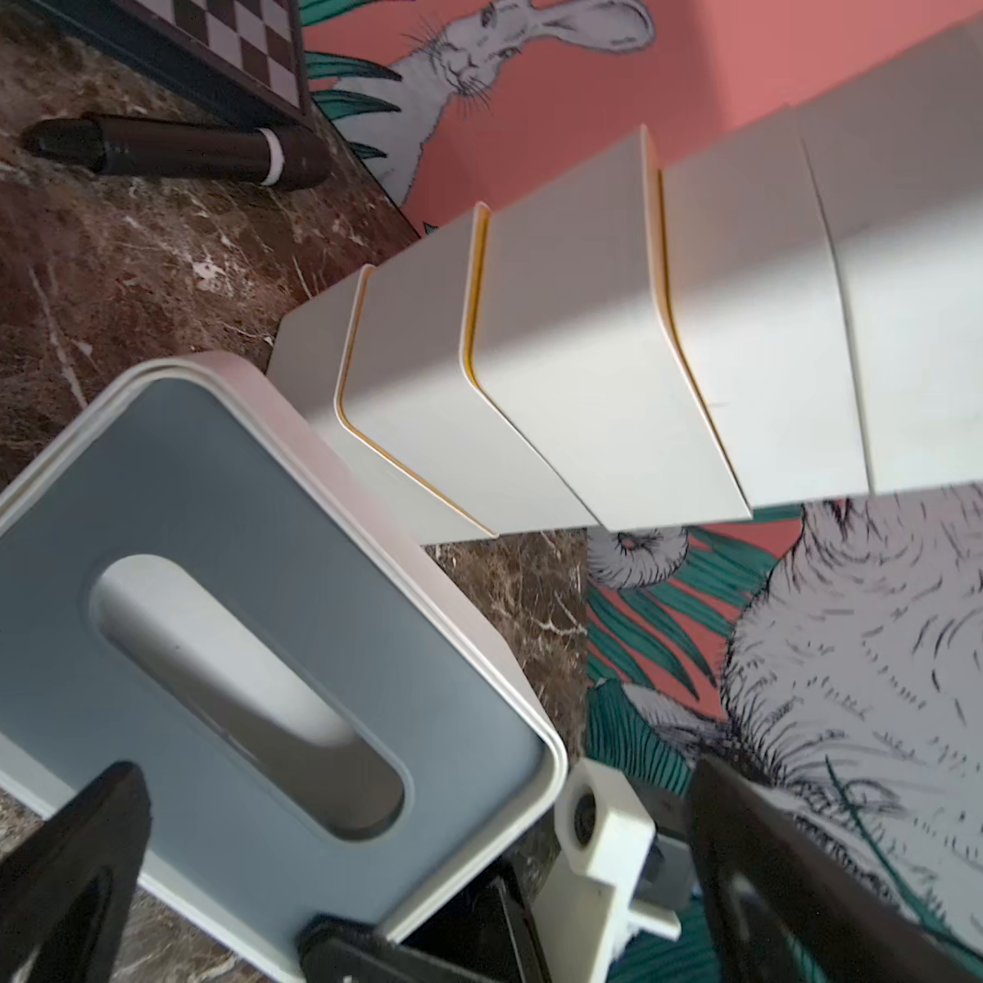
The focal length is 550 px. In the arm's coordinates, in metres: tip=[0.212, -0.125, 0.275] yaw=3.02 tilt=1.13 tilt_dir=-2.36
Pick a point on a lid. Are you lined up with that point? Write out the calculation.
Lid: at (190, 596)
Where the gripper would land if it went straight down: (119, 745)
Error right in the picture ≈ 0.005 m
Error up in the picture ≈ 0.038 m
Picture right, in the arm's axes = (cos(yaw), sin(yaw)) = (cos(3.02), sin(3.02)) = (-0.993, 0.121)
Picture up, in the arm's axes = (-sin(yaw), cos(yaw)) = (-0.121, -0.993)
Move = error right × picture right + error up × picture up = 0.005 × (-0.993, 0.121) + 0.038 × (-0.121, -0.993) = (-0.010, -0.037) m
New position = tip + move = (0.212, -0.125) + (-0.010, -0.037) = (0.202, -0.162) m
Length of the move = √((-0.010)² + (-0.037)²) = 0.038 m
Lined up (within 0.02 m)? 0.038 ≥ 0.02, so no
